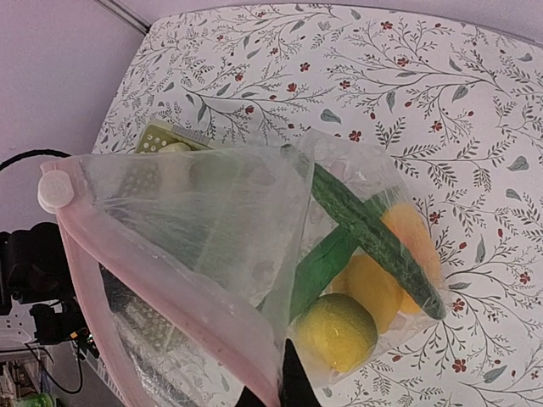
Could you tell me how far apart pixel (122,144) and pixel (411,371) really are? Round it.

Roughly 66cm.

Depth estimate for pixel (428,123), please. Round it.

Roughly 32cm.

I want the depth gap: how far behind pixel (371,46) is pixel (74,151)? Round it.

Roughly 27cm.

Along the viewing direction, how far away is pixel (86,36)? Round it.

Roughly 55cm.

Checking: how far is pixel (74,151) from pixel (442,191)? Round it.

Roughly 81cm.

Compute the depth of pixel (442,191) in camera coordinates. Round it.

Roughly 30cm.

